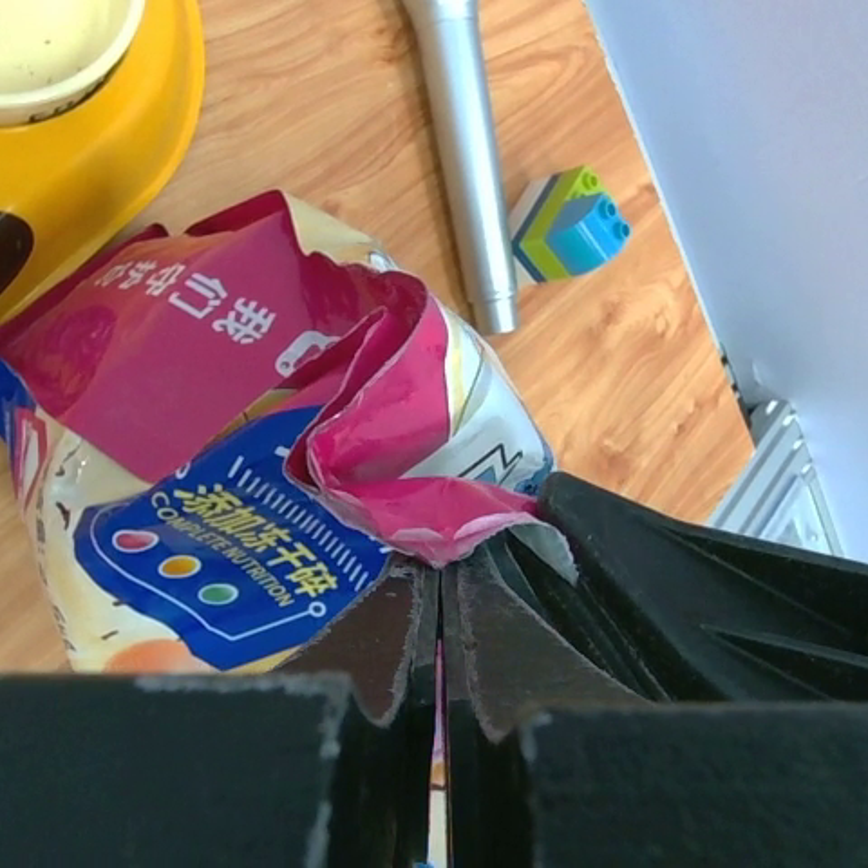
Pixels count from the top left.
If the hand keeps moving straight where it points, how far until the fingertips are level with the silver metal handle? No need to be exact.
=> 14 inches
